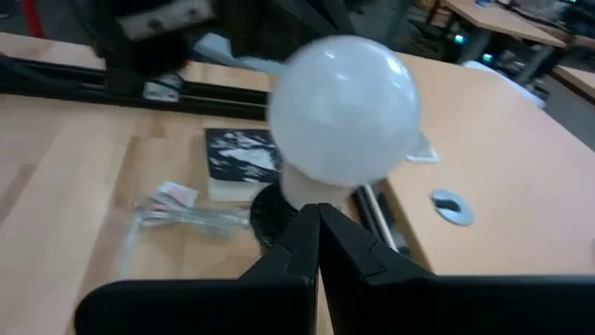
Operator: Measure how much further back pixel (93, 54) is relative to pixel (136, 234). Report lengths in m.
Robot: 0.238 metres, approximately.
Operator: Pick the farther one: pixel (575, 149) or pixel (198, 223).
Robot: That's pixel (575, 149).
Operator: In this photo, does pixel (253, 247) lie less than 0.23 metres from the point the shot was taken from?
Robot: No
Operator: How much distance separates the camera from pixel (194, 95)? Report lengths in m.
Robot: Its depth is about 0.538 metres.
